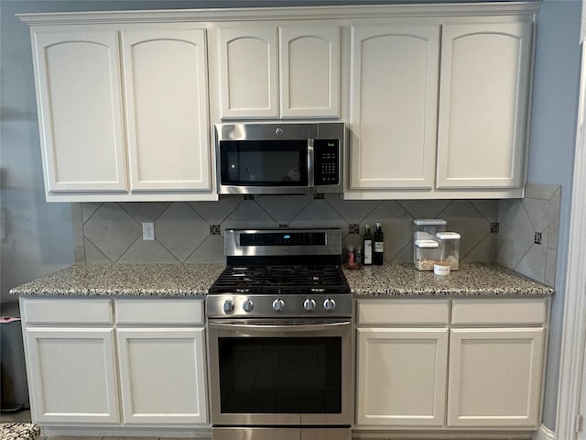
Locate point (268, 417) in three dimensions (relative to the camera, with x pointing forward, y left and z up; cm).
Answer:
(192, 13, -104)

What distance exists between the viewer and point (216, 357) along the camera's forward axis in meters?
1.87

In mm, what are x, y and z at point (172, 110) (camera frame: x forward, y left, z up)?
(2057, 678, 616)

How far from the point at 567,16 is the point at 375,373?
201 centimetres

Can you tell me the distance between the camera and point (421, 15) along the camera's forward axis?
196cm

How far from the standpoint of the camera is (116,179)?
2113 millimetres

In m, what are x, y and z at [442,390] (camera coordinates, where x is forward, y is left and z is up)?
(1.95, -0.80, -0.91)

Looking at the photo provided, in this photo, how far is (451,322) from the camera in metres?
1.91

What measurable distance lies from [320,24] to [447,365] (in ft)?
6.39

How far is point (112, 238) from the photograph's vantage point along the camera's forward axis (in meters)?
2.47

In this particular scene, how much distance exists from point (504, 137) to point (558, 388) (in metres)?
1.34

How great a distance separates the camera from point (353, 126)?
2.05 m

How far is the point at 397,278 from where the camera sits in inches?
82.3

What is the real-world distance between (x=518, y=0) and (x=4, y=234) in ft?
12.0

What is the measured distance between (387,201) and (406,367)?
1.01 m

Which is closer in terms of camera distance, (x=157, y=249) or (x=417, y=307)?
(x=417, y=307)

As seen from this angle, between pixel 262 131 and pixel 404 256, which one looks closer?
pixel 262 131

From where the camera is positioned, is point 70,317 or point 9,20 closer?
point 70,317

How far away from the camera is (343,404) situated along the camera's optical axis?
1.90 meters

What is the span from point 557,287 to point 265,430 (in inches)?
65.8

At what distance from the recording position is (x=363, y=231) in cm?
242
